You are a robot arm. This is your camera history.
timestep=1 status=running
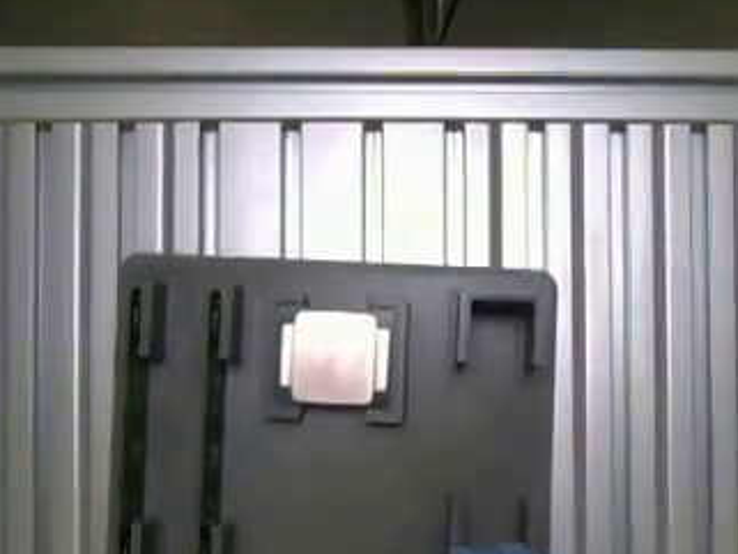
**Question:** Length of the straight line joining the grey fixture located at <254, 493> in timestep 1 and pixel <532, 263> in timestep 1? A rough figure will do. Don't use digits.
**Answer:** seventeen centimetres

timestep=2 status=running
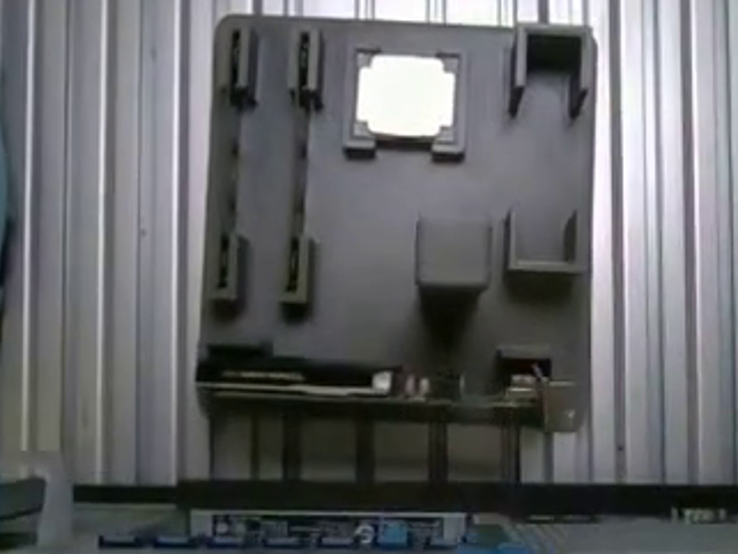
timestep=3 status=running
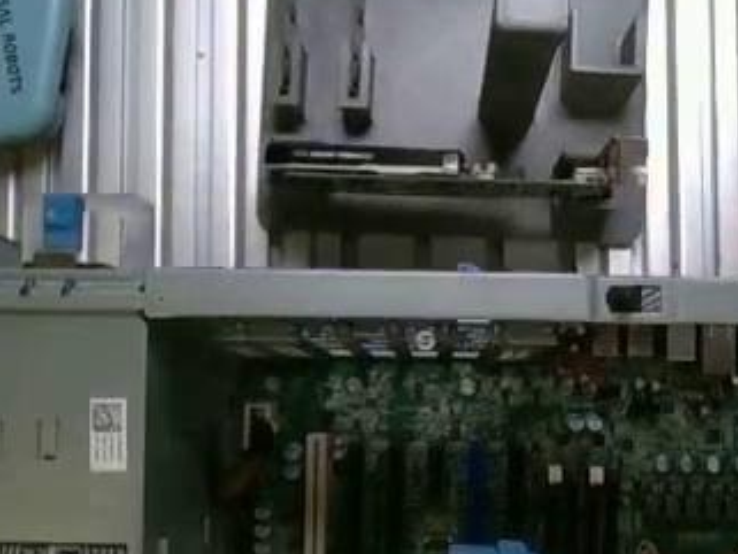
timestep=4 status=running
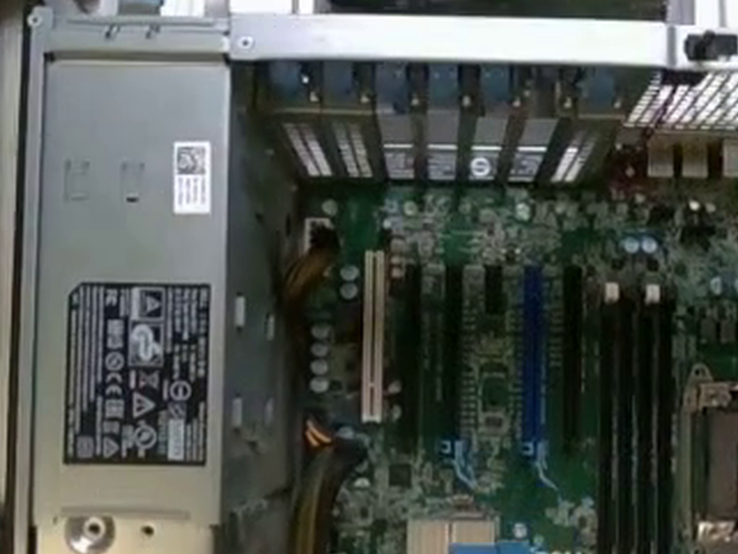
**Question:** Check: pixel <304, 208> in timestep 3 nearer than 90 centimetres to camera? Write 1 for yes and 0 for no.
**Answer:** 1

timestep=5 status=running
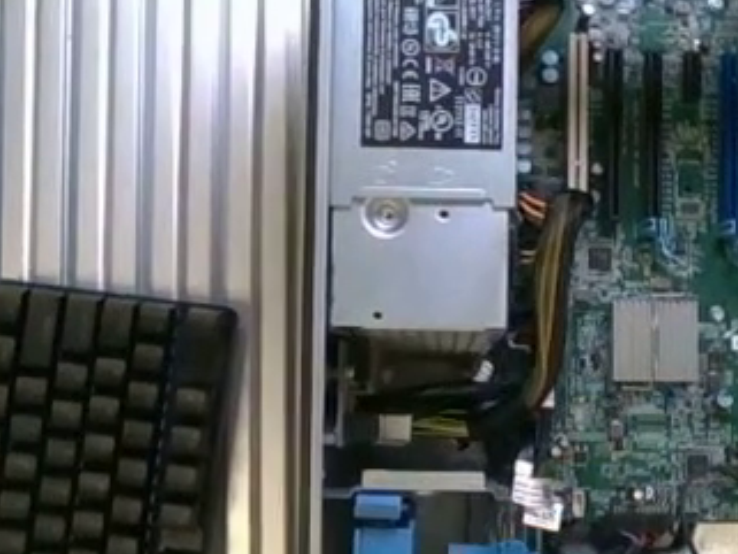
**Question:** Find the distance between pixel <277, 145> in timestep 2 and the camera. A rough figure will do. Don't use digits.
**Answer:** fifty centimetres

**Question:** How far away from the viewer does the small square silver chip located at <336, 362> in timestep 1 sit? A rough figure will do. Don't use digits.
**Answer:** forty-one centimetres

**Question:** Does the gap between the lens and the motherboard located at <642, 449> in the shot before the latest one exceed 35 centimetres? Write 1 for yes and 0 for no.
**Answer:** 1

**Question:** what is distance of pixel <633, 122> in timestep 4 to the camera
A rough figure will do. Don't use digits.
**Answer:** forty-one centimetres

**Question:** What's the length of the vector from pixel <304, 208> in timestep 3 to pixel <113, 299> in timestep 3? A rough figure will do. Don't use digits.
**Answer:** eighteen centimetres

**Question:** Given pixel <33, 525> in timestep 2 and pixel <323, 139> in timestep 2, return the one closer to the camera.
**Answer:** pixel <33, 525> in timestep 2

